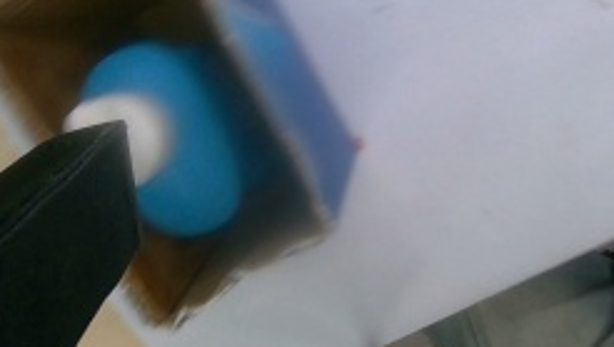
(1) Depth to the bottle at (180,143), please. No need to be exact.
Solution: about 21 cm
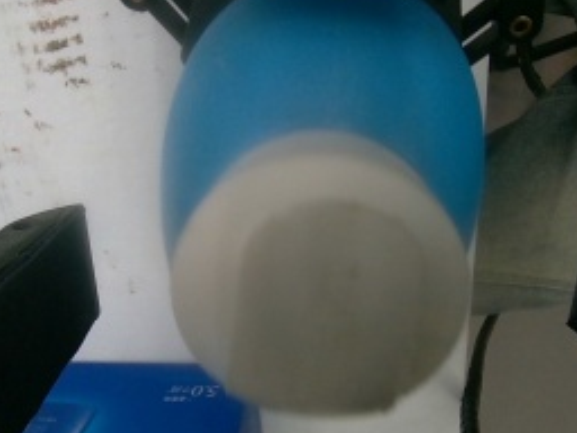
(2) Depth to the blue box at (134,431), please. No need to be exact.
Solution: about 29 cm
